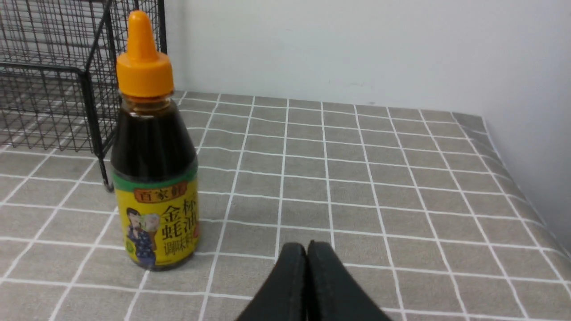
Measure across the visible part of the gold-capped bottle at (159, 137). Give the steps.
Physical size ≈ 4.7 cm
Edges: (113, 146), (187, 133)
Size in pixels = √((187 − 113)² + (146 − 133)²) = 75 px
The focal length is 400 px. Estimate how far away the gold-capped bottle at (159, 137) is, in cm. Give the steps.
Distance = focal length × physical size / size in pixels = 400 × 4.7 / 75 = 25.1 cm
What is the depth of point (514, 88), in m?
0.59
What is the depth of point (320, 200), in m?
0.41
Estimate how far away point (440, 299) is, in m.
0.32
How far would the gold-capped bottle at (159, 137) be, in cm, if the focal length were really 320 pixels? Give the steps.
Distance = focal length × physical size / size in pixels = 320 × 4.7 / 75 = 20.1 cm
